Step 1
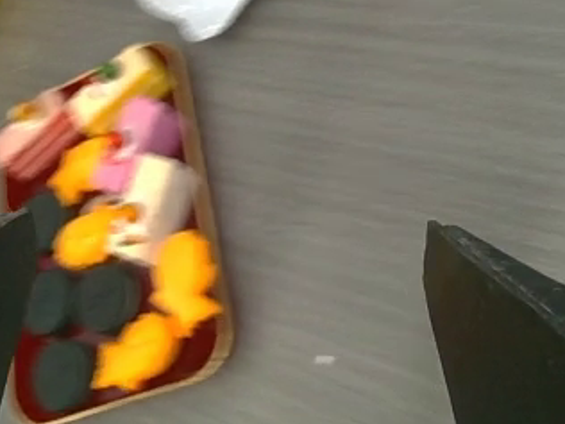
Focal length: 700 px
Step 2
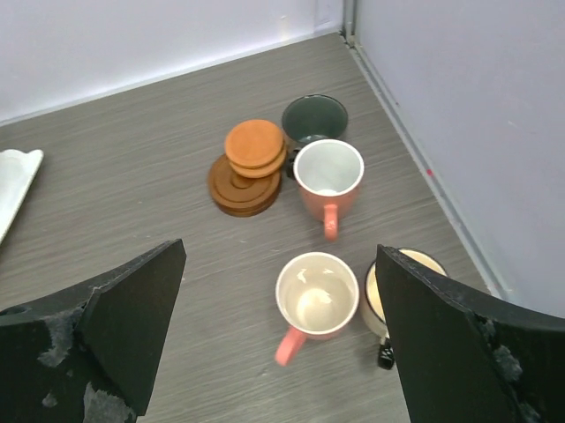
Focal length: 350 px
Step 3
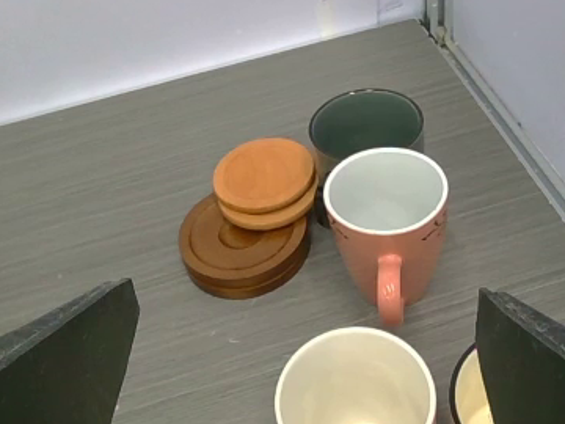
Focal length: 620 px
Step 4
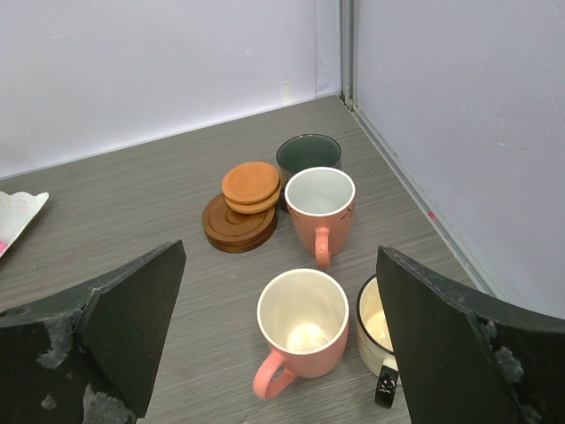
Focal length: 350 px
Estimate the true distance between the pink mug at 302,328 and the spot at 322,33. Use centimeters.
57.4 cm
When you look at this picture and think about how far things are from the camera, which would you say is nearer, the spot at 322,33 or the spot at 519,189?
the spot at 519,189
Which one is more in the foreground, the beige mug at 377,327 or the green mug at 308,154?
the beige mug
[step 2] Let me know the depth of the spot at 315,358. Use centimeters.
40.9 cm
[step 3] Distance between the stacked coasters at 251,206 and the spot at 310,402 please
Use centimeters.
20.3 cm
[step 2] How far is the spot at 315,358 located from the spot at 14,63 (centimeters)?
69.1 cm
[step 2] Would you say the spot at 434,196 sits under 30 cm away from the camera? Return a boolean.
false
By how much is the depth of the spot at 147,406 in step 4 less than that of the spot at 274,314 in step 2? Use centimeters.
32.4 cm
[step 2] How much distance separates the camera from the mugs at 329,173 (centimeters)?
45.2 cm
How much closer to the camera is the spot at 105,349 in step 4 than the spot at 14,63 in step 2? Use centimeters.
50.8 cm
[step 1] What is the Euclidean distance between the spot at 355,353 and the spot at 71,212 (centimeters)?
22.6 cm
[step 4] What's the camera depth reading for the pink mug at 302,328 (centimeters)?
37.5 cm
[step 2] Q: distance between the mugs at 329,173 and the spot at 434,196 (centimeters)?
16.5 cm
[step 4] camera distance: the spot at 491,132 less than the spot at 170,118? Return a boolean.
true
